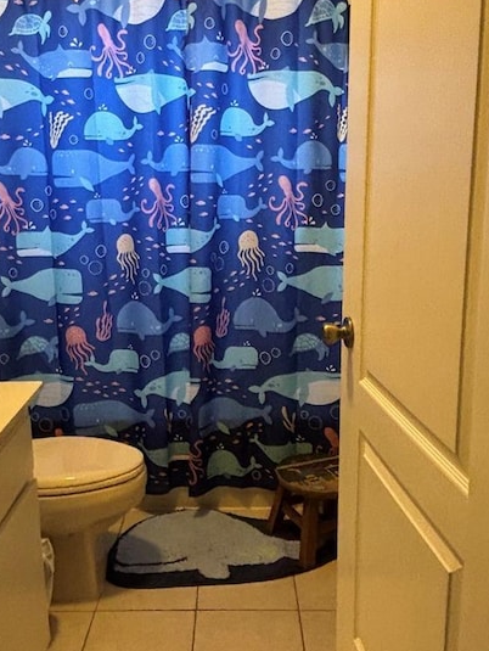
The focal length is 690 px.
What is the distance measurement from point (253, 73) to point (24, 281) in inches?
43.0

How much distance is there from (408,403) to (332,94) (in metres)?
1.47

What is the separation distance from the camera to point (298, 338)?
8.48 ft

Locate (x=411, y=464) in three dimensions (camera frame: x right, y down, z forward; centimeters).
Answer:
(28, 24, 121)

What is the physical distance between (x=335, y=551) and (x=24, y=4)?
2153 mm

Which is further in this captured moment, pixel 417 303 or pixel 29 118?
pixel 29 118

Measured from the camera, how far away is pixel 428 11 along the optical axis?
3.48 feet

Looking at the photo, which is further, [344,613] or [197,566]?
[197,566]

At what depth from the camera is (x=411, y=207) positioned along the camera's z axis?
1173mm

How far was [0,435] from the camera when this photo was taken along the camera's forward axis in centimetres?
144

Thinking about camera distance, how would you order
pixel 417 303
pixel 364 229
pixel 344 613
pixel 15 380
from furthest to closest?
pixel 15 380 > pixel 344 613 > pixel 364 229 > pixel 417 303

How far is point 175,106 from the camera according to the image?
2367 mm

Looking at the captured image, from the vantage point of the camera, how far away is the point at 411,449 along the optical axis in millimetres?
1209

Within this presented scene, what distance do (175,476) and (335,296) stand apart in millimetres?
935

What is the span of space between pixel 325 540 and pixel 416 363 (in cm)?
146

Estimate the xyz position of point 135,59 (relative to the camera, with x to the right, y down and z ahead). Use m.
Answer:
(-0.37, -0.91, 2.33)

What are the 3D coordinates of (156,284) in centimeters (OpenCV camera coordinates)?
(-32, -15, 251)

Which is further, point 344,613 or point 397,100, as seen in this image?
point 344,613

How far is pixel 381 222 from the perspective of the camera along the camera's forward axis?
1.33m

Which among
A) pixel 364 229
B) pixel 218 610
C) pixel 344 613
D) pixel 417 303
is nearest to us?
pixel 417 303

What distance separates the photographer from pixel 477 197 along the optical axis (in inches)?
37.4

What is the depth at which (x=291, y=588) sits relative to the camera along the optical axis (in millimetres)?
2286

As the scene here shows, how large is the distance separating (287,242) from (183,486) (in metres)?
1.04
